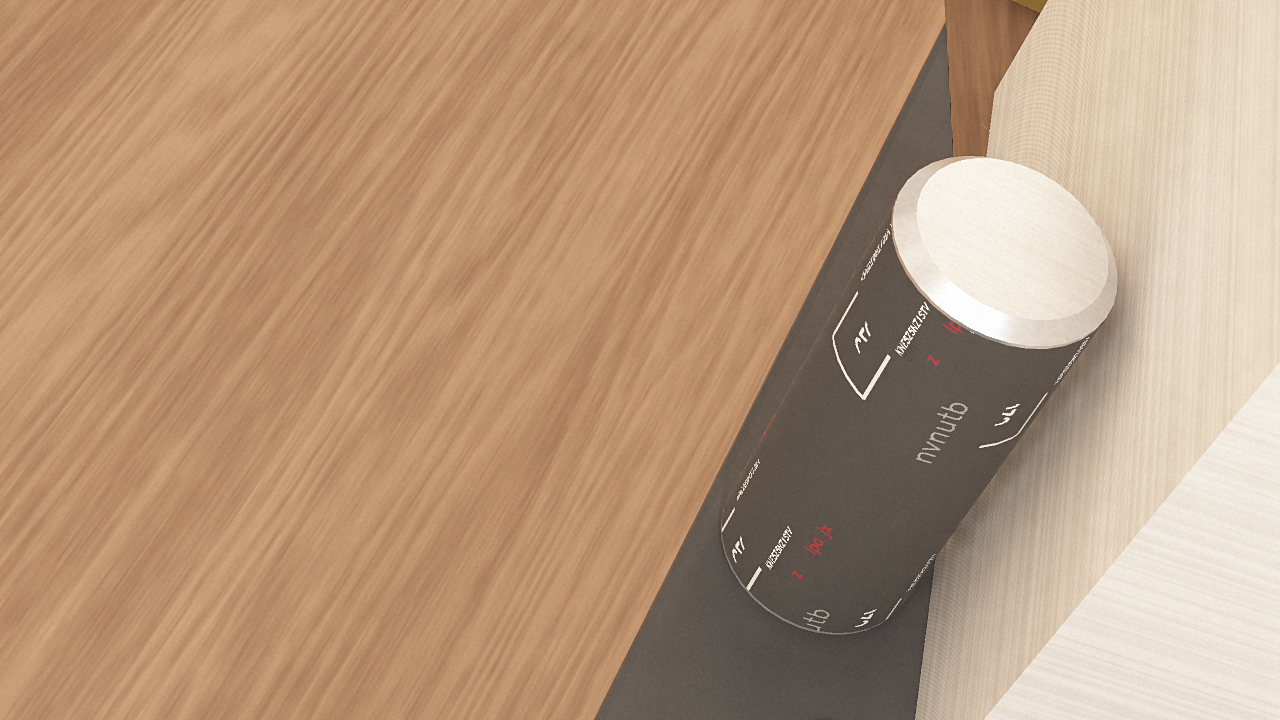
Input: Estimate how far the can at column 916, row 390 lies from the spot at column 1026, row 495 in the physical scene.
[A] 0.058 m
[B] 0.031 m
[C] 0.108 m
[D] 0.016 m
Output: A
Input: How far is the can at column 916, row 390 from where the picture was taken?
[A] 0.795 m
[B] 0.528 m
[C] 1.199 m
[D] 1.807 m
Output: B
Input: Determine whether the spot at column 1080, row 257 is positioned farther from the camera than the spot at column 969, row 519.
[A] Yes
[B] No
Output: B
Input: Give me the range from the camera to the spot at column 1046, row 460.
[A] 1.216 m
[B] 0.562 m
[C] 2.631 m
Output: B
